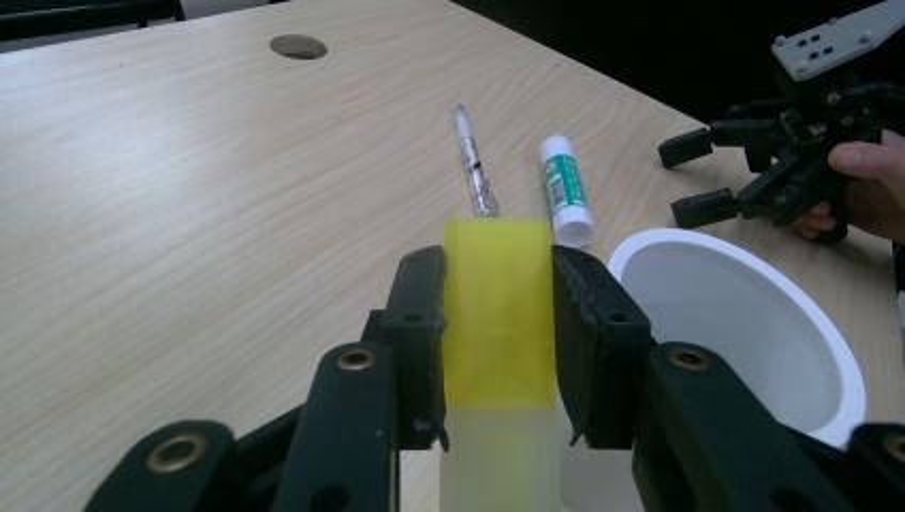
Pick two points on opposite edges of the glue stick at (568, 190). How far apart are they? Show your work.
Real size: about 2.4 cm
Opposite edges: (546, 194), (582, 188)
Size in pixels = sqrt((582 - 546)^2 + (194 - 188)^2) = 36 px
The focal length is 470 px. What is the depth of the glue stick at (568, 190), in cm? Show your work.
Distance = focal length * real size / size in pixels = 470 * 2.4 / 36 = 31.3 cm
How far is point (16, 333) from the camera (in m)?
0.197
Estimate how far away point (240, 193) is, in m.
0.280
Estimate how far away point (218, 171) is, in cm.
28.8
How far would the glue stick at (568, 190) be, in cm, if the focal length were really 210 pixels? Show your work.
Distance = focal length * real size / size in pixels = 210 * 2.4 / 36 = 14.0 cm
